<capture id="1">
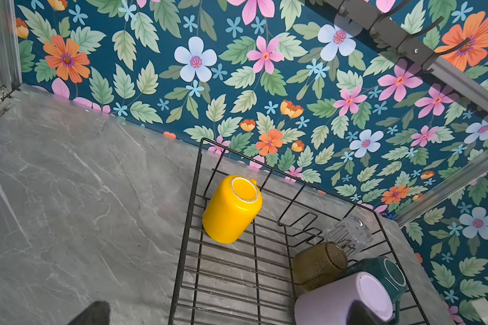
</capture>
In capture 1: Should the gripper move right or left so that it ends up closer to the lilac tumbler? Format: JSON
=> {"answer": "right"}
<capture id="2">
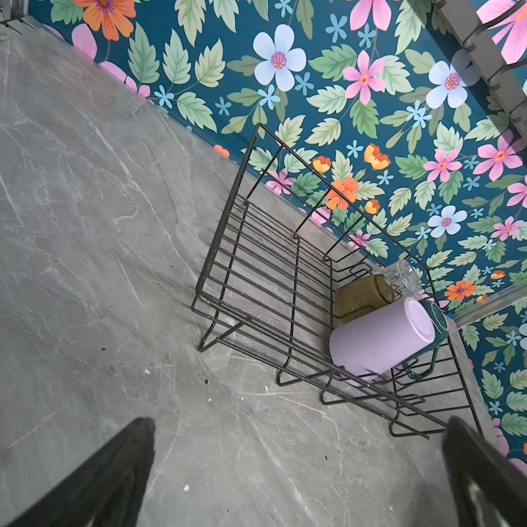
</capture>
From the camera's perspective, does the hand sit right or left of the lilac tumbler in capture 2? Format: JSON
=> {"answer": "left"}
